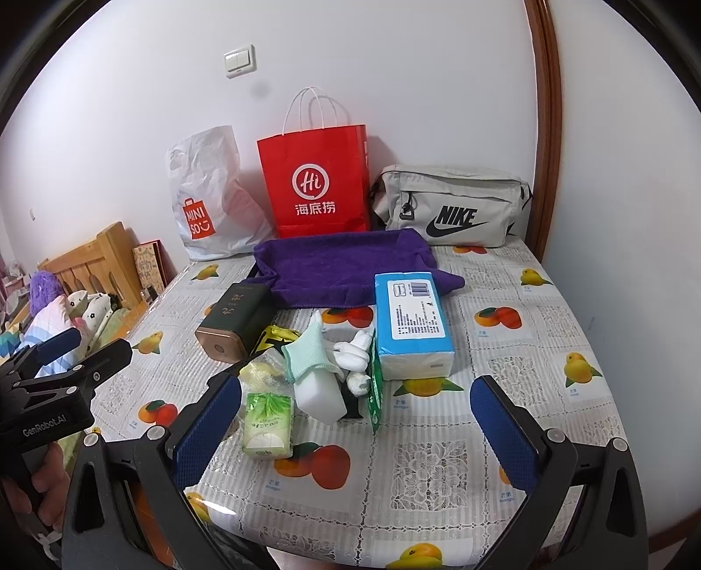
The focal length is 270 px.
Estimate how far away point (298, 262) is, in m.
0.574
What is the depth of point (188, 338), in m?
0.416
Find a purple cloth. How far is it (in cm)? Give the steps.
Location: (332, 270)
Opposite edges: (245, 279), (435, 261)
Span in the image = √((435 − 245)² + (279 − 261)²) = 191 px
Actual span ≈ 36.6 cm
Distance from the camera = focal length × actual span ÷ span in the image = 270 × 36.6 ÷ 191 = 51.7 cm
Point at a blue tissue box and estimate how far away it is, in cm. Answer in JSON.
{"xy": [415, 345], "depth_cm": 30.2}
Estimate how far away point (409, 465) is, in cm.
23.8
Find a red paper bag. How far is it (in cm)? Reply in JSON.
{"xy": [317, 176], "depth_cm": 54.8}
